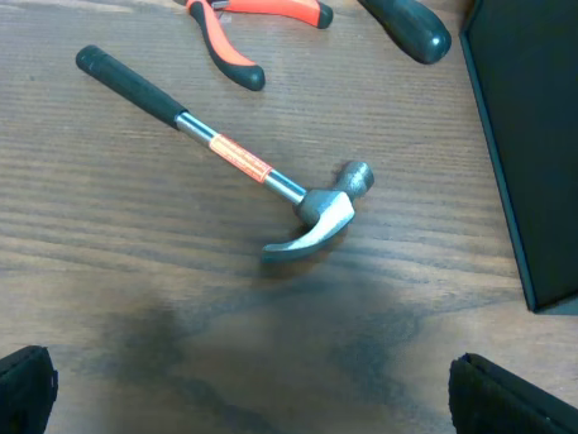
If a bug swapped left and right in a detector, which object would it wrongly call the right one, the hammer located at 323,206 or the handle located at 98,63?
The handle.
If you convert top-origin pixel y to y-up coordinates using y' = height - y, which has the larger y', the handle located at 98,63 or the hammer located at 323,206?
The handle.
